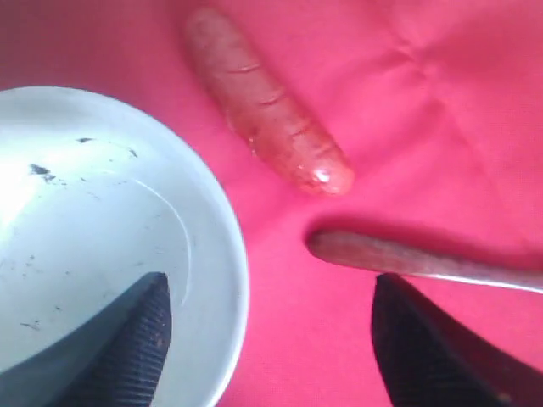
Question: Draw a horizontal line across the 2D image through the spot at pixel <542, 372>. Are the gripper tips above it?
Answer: Yes.

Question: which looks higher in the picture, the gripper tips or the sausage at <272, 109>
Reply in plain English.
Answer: The sausage at <272, 109> is higher in the picture.

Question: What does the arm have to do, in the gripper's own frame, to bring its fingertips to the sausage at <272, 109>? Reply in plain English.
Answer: The hand-frame displacement from the fingertips to the sausage at <272, 109> is 0.1 cm to the right, 4.3 cm up and 7.1 cm forward.

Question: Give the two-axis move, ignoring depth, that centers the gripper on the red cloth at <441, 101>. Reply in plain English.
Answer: The in-plane displacement between the gripper axis and the red cloth at <441, 101> amounts to 7.9 cm to the right and 4.3 cm up.

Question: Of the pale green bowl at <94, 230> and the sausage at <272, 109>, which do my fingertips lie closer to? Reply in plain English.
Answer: Between the pale green bowl at <94, 230> and the sausage at <272, 109>, my fingertips are closest to the sausage.

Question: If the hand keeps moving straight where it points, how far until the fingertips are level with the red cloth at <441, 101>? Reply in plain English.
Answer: Projected onto the approach axis, the distance from the fingertips to the red cloth at <441, 101> comes to 9.4 cm.

